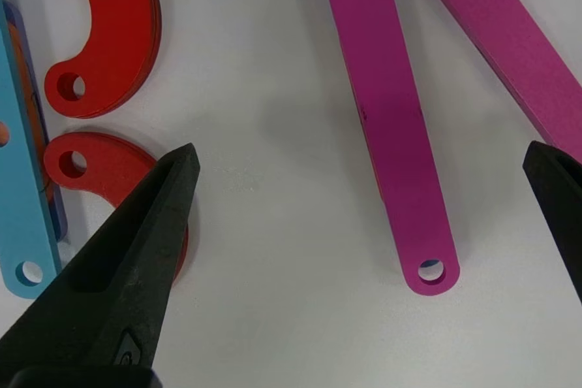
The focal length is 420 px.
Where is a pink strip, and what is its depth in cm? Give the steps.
Pixel: (365, 12)
Endpoints: (362, 121), (420, 106)
Size in the image = √((420 − 362)² + (121 − 106)²) = 60 px
True size ≈ 2.0 cm
Distance from the camera = focal length × true size / size in the image = 420 × 2.0 / 60 = 14.0 cm
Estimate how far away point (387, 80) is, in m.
0.136
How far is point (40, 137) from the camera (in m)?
0.147
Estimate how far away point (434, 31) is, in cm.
14.2
